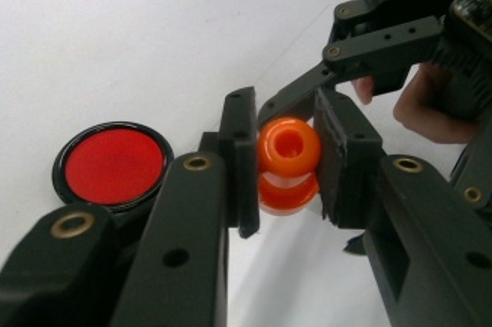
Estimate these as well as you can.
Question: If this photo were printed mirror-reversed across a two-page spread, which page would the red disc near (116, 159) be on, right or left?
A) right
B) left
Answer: A

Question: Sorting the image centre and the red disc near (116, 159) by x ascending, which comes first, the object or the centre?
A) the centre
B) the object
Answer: B

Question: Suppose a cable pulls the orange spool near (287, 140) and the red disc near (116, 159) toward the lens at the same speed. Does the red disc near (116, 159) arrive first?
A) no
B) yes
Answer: A

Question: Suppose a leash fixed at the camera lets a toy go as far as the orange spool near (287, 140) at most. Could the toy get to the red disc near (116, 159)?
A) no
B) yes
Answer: A

